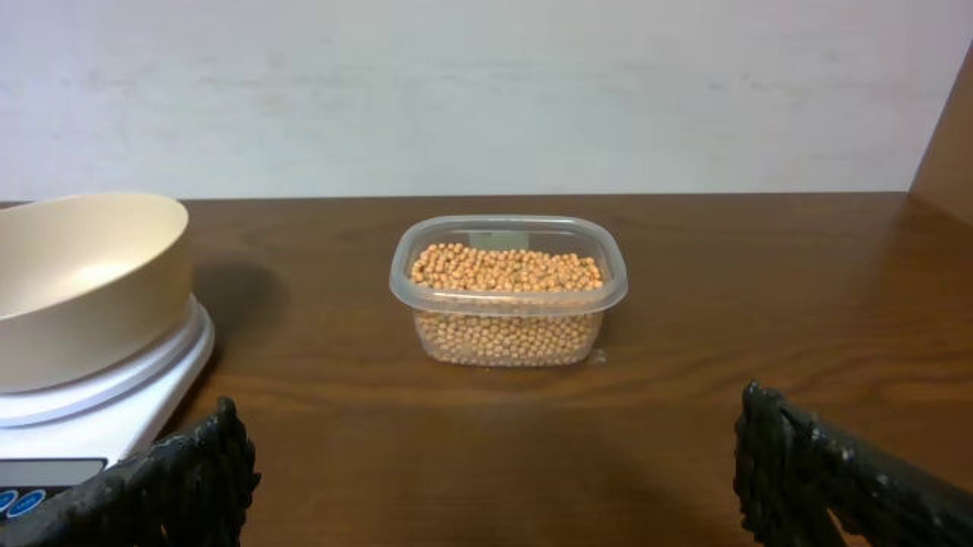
sideways move to the scale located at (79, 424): 9.1 inches left
the bowl located at (96, 265) lateral offset from the gripper axis: 11.5 inches left
TCP approach distance the bowl located at (96, 265): 10.3 inches
the scale forward separation from fingertips along the approach axis: 5.7 inches
